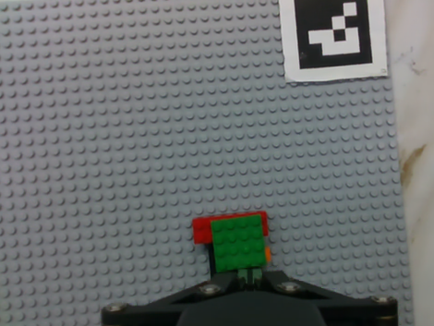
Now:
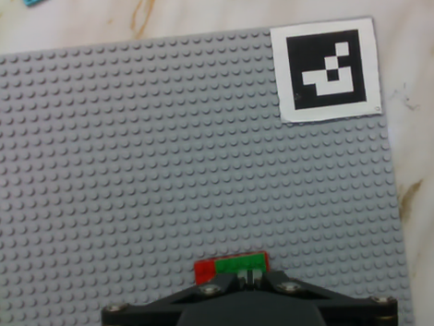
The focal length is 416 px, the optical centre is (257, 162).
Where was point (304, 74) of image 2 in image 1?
[310, 33]
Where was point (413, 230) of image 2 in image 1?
[413, 196]
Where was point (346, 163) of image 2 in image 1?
[349, 125]
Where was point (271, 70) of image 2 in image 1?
[277, 28]
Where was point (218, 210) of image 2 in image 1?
[218, 168]
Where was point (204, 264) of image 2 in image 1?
[202, 222]
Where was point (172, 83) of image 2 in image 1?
[175, 37]
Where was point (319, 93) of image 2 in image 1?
[324, 53]
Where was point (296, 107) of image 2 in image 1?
[301, 66]
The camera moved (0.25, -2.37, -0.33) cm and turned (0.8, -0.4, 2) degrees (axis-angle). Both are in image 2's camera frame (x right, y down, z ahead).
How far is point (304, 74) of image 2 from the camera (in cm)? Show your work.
Match in image 1: (310, 33)
Lens distortion: small
Corrected for the turn = (310, 33) rotated by (-0.8, 0.4, -2) degrees = (308, 37)
Shift in y = 37 - 74 = -37 px
Pixels from centre = 37 - 162 = -125 px
Depth = (focal length * move down - pixels from centre * move ahead) / shift = (416 * (-2.37) - (-125) * (-0.33)) / (-37) = (-985.92 - 41.25) / (-37) = -1027.17 / (-37) = 27.8 cm
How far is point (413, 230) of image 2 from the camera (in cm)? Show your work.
Match in image 1: (413, 196)
Lens distortion: small
Corrected for the turn = (413, 196) rotated by (-0.8, 0.4, -2) degrees = (418, 196)
Shift in y = 196 - 230 = -34 px
Pixels from centre = 196 - 162 = 34 px
Depth = (focal length * move down - pixels from centre * move ahead) / shift = (416 * (-2.37) - 34 * (-0.33)) / (-34) = (-985.92 - (-11.22)) / (-34) = -974.7 / (-34) = 28.7 cm
